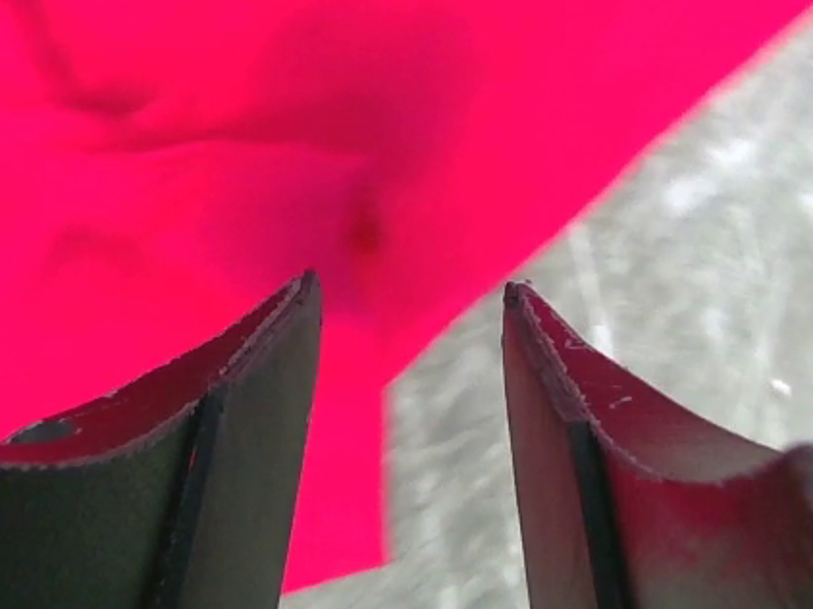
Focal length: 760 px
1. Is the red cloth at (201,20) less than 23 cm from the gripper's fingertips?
yes
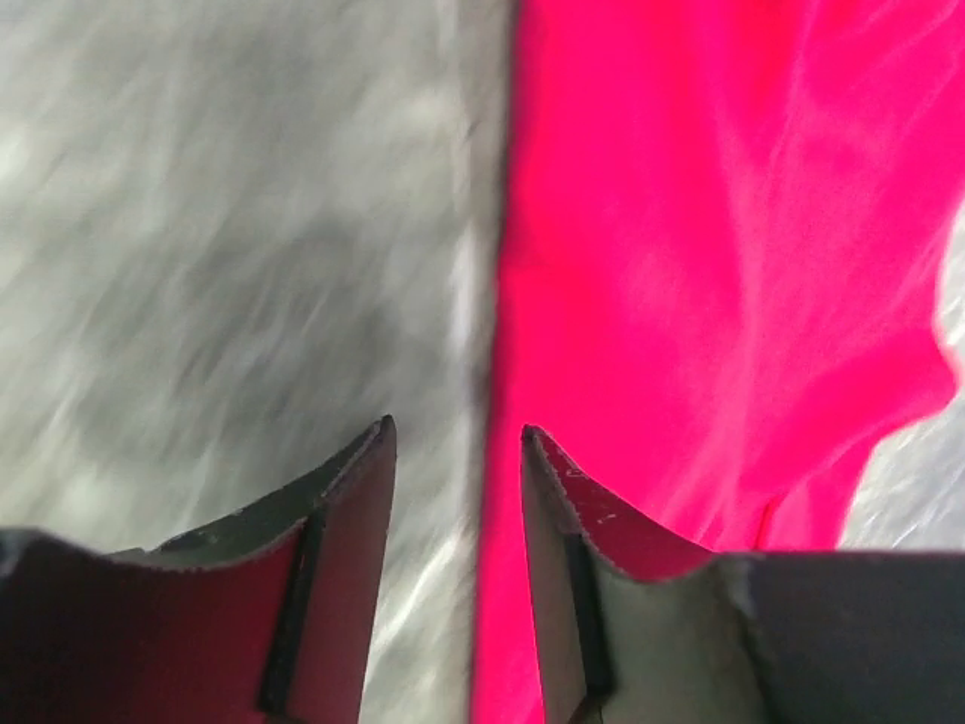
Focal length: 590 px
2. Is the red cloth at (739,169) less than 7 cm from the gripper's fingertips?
no
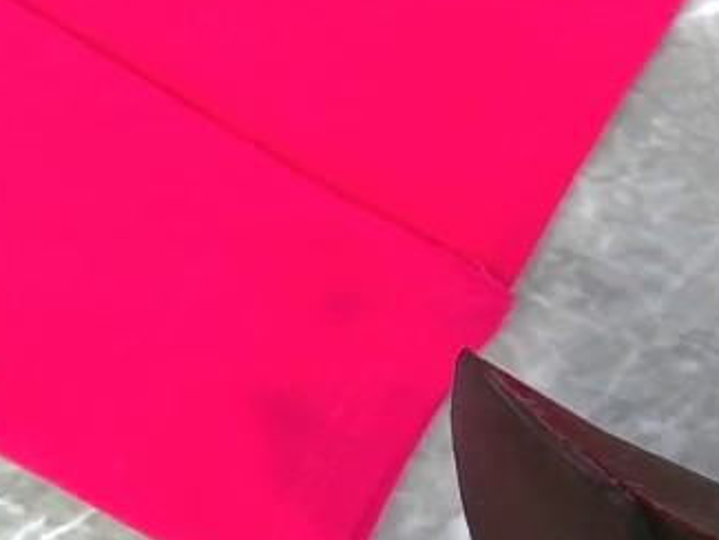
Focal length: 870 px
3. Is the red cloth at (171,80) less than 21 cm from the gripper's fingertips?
yes
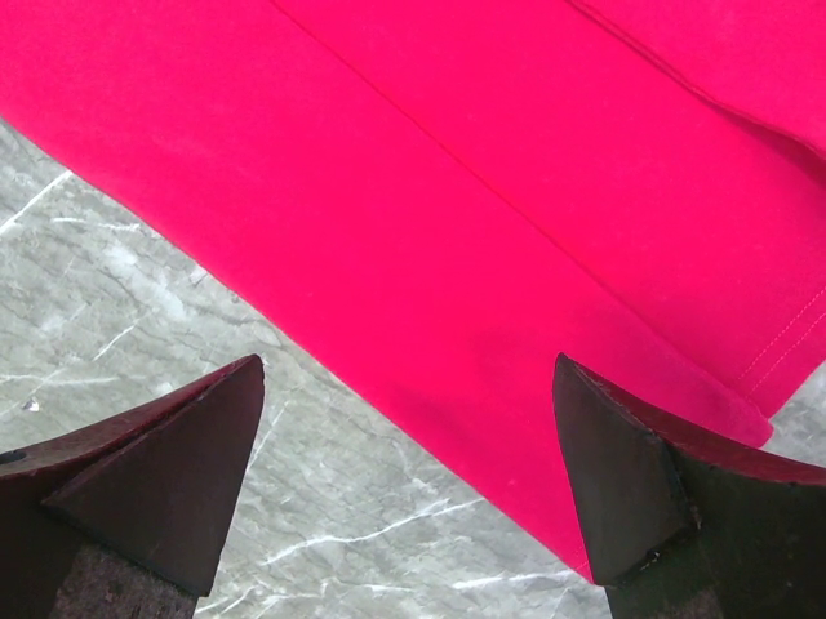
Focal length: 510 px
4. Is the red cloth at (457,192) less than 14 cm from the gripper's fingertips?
yes
